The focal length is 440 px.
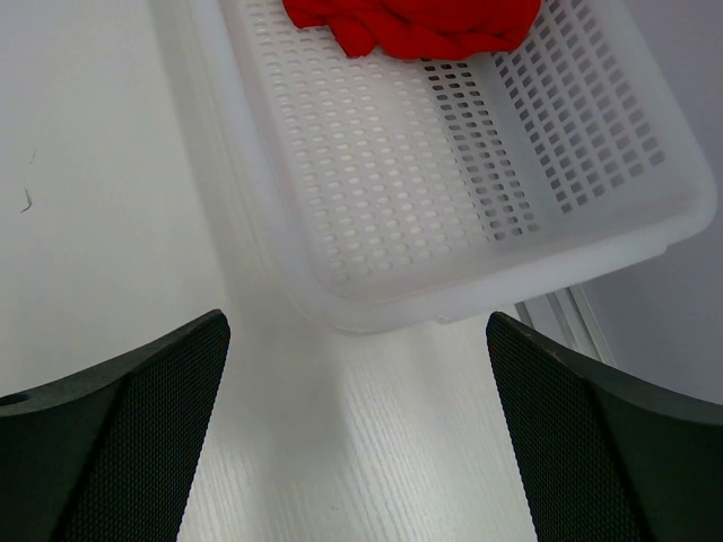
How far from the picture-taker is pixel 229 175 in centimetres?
30.0

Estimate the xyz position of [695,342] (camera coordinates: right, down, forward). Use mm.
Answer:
(225, 49, 296)

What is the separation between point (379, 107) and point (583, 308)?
218 millimetres

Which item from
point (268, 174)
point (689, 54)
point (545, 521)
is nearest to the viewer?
point (545, 521)

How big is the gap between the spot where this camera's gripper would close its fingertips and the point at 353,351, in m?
0.14

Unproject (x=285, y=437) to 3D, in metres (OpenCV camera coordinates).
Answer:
(-0.046, 0.098, 0.260)

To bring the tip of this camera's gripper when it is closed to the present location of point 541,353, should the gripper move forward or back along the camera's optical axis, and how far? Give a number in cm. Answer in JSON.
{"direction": "back", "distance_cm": 4.1}

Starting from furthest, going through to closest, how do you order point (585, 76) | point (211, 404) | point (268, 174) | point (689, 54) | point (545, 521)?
point (585, 76), point (689, 54), point (268, 174), point (211, 404), point (545, 521)

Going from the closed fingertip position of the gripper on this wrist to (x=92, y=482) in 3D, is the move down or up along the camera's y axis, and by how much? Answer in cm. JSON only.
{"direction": "down", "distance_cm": 2.0}

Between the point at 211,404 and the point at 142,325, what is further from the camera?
the point at 142,325

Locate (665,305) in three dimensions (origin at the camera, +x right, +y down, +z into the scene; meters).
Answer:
(0.213, 0.025, 0.308)

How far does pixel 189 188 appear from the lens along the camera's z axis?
0.957ft

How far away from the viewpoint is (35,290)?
0.26m

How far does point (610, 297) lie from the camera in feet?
1.11

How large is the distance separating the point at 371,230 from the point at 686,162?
0.20 meters

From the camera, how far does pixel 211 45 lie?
0.670 feet

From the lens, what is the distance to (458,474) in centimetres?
27.3

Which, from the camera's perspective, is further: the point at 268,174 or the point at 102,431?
the point at 268,174

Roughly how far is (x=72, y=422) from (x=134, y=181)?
0.821 ft

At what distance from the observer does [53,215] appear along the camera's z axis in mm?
270

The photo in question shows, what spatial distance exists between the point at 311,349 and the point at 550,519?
0.625 feet

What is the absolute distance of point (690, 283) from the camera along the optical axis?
11.40 inches

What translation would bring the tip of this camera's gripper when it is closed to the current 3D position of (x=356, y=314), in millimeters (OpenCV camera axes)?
(0, 0, 32)

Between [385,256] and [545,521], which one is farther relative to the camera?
[385,256]

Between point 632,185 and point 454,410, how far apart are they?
18.6cm

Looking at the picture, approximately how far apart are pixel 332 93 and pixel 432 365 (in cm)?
21.0

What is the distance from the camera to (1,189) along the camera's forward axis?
26.8 centimetres
